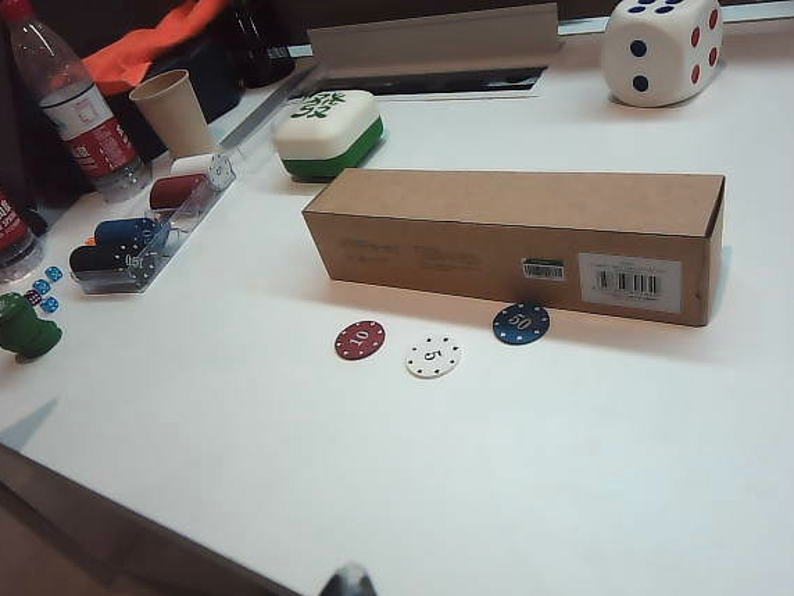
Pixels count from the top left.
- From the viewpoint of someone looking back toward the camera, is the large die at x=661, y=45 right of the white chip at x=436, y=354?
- No.
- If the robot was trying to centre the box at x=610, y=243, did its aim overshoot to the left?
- Yes.
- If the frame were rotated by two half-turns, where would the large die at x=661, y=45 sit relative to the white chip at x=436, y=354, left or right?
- Right.
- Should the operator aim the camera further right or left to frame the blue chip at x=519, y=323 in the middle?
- Right.
